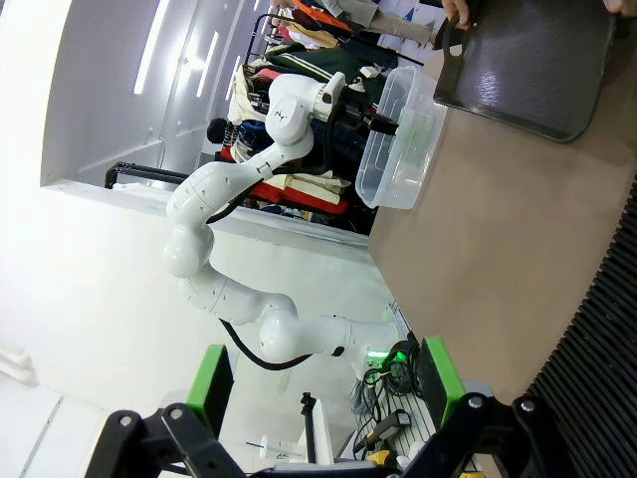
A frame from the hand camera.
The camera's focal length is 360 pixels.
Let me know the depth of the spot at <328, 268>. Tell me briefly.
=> About 206.9 cm.
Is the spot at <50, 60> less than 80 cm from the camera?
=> No
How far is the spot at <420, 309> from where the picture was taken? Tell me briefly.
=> Looks like 66.5 cm.
